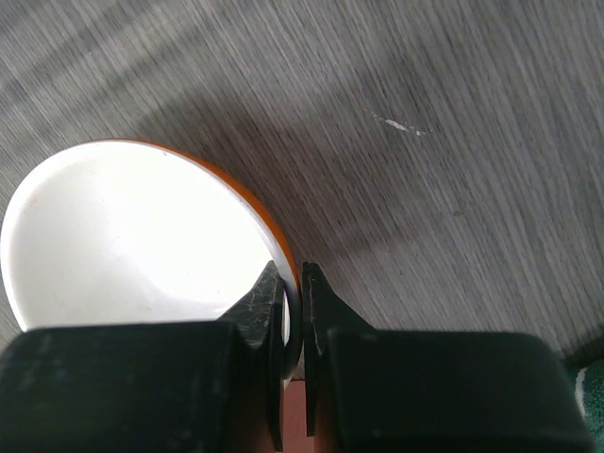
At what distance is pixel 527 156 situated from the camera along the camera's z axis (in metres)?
0.15

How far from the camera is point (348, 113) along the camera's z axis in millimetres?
150

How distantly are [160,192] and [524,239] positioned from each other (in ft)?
0.51

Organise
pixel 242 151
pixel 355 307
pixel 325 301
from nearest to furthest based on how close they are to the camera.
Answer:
pixel 325 301
pixel 242 151
pixel 355 307

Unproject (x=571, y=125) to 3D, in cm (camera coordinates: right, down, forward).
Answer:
(10.2, -3.8, 13.9)

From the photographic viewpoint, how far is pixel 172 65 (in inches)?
6.07

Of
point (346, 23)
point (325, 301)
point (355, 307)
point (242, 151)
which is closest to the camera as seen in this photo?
point (325, 301)

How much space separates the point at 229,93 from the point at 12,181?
0.13 m

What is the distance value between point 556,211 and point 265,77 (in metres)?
0.13

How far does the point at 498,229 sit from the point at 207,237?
12.7cm

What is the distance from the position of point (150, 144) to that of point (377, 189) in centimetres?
9.3

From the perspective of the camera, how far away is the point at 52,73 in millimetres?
163

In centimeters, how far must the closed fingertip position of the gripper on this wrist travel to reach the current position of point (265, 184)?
4.3

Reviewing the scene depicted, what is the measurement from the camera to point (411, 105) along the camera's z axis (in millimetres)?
145

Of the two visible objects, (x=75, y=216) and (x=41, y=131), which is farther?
(x=41, y=131)

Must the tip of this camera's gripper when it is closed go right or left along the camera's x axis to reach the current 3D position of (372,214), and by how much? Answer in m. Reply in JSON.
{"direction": "right", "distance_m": 0.033}

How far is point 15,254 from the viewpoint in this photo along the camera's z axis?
0.13m

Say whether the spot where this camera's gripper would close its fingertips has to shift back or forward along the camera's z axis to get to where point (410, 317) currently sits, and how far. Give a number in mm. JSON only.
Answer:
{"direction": "forward", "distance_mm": 32}

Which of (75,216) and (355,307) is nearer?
(75,216)

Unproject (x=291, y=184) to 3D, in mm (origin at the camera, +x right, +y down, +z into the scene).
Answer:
(-6, -19, 166)

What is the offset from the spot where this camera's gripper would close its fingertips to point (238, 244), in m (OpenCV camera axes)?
(-0.026, -0.010, 0.015)

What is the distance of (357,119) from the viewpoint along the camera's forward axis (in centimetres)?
15.1

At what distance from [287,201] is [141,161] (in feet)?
0.21

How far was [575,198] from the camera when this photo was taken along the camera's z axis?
0.488 feet

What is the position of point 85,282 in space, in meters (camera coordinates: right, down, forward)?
(-0.092, 0.024, 0.154)

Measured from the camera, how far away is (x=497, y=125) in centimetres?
14.3

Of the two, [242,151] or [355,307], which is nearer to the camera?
[242,151]
